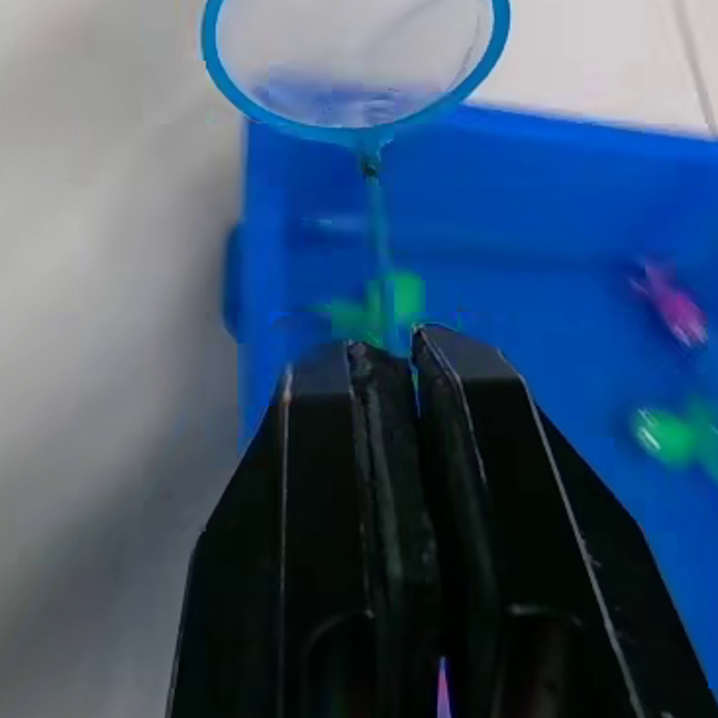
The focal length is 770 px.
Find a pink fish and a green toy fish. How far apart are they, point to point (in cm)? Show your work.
Pink fish: at (681, 314), depth ≈ 28.1 cm
Green toy fish: at (687, 438), depth ≈ 26.0 cm
Difference across the image ≈ 4.2 cm
Depth difference = 28.1 - 26.0 = 2.1 cm
Straight-line distance = √(difference across the image² + depth difference²) = √(4.2² + 2.1²) = 4.7 cm
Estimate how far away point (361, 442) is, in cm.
6.9
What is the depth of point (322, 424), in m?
0.070
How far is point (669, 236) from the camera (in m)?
0.283
